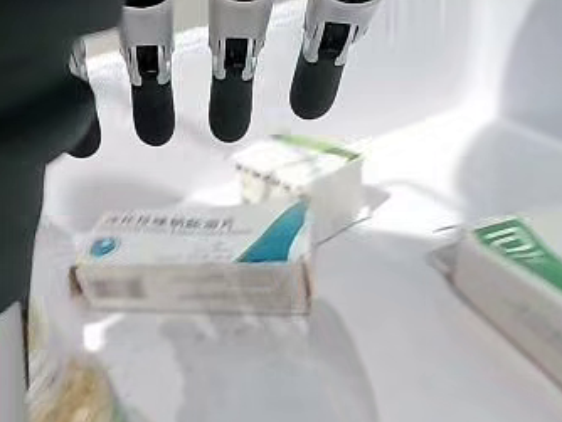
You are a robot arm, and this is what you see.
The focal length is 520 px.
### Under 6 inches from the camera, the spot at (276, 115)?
nope

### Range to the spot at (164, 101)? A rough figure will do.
6 inches

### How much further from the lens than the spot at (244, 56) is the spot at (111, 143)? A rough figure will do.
7 inches

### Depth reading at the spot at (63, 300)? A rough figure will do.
11 inches

